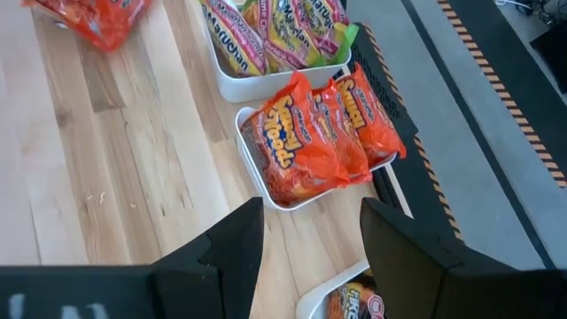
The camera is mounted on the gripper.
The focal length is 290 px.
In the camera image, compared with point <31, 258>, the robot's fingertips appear higher.
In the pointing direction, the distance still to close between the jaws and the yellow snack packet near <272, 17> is 354 mm.
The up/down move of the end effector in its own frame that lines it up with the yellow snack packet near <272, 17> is 107 mm up.
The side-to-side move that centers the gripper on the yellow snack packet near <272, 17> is 32 mm to the left.
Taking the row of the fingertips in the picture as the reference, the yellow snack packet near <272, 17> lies above it.
